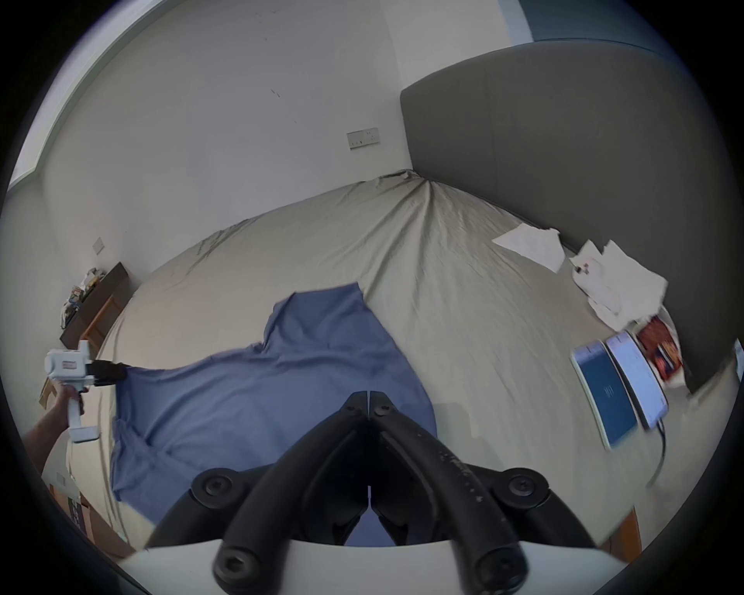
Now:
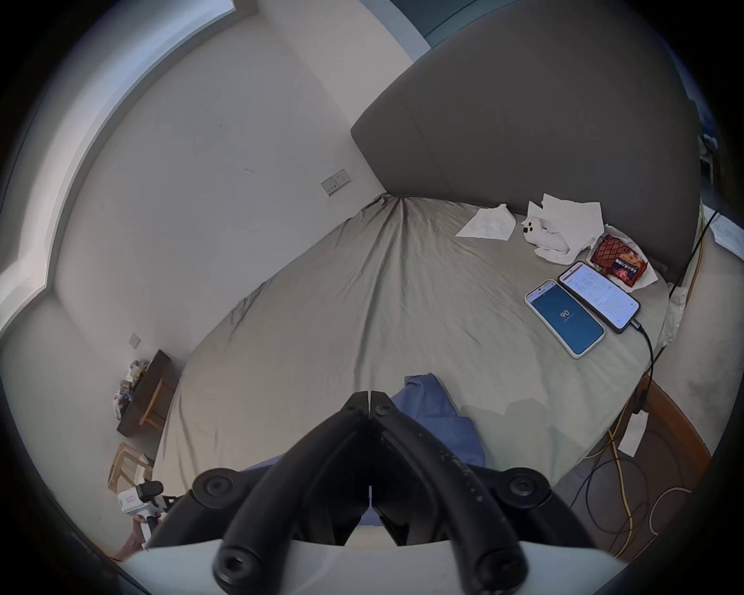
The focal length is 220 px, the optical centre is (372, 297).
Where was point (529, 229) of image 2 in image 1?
[583, 271]
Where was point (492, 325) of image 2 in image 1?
[531, 377]
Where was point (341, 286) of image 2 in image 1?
[333, 250]
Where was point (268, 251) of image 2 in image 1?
[263, 187]
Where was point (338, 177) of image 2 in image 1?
[367, 134]
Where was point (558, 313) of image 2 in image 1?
[603, 387]
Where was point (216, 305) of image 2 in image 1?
[189, 230]
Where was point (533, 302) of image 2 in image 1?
[580, 364]
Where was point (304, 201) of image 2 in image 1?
[322, 146]
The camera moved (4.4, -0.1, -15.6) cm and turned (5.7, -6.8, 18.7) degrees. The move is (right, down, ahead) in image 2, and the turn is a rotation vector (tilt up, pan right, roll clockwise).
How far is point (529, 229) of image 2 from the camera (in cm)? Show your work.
Same point in image 1: (583, 271)
Lens distortion: too large to triangulate
Estimated depth ≈ 40.5 cm
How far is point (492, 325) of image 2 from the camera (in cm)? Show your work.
Same point in image 1: (531, 377)
Lens distortion: too large to triangulate
Estimated depth ≈ 34.1 cm
